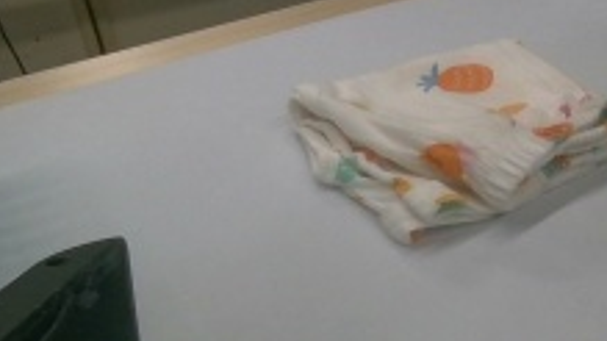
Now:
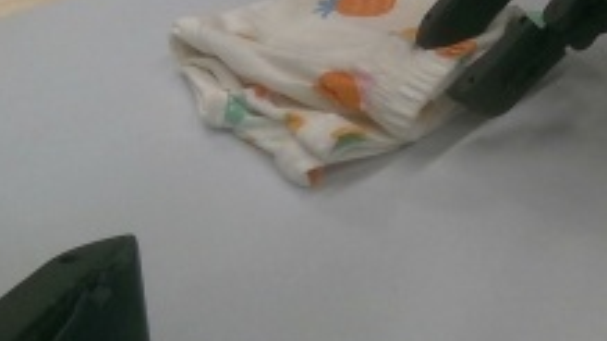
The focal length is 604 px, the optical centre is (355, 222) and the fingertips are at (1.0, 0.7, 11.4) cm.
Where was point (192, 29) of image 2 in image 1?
[311, 95]
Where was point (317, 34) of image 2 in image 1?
[420, 107]
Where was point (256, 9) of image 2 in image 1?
[365, 80]
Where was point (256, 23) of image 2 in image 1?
[365, 93]
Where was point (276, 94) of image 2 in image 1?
[385, 160]
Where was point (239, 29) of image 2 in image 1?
[351, 97]
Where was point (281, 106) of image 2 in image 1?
[389, 171]
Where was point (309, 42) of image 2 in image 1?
[413, 114]
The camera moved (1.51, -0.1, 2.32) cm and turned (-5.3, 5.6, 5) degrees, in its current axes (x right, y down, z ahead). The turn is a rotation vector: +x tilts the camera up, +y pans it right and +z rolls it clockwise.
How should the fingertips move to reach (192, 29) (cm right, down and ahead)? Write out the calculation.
Match in image 1: (311, 95)
Lens distortion: small
Without the rotation = (311, 95) rotated by (5.3, -5.6, -5) degrees = (235, 40)
Shift in x = 235 - 192 = 43 px
Pixels from centre = 235 - 355 = -120 px
Depth = (focal length · move right - pixels from centre · move ahead) / shift = (604 · 1.51 - (-120) · 2.32) / 43 = (912.04 - (-278.4)) / 43 = 1190.44 / 43 = 27.7 cm
Right of the camera = (x - centre x) · depth / focal length = (192 - 355) · 27.7 / 604 = -7.5 cm
Down from the camera = (y - centre y) · depth / focal length = (29 - 222) · 27.7 / 604 = -8.9 cm
From the fingertips = (right, down, depth) - fingertips = (-7.5, -8.9, 27.7) - (1.0, 0.7, 11.4) = (-8.5, -9.6, 16.3) cm
Between the fingers? no
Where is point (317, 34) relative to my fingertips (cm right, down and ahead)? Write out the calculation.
Match in image 1: (420, 107)
Lens distortion: small
Without the rotation = (420, 107) rotated by (5.3, -5.6, -5) degrees = (349, 46)
Shift in x = 349 - 317 = 32 px
Pixels from centre = 349 - 355 = -6 px
Depth = (focal length · move right - pixels from centre · move ahead) / shift = (604 · 1.51 - (-6) · 2.32) / 32 = (912.04 - (-13.92)) / 32 = 925.96 / 32 = 28.9 cm
Right of the camera = (x - centre x) · depth / focal length = (317 - 355) · 28.9 / 604 = -1.8 cm
Down from the camera = (y - centre y) · depth / focal length = (34 - 222) · 28.9 / 604 = -9.0 cm
From the fingertips = (right, down, depth) - fingertips = (-1.8, -9.0, 28.9) - (1.0, 0.7, 11.4) = (-2.8, -9.7, 17.5) cm
Between the fingers? no
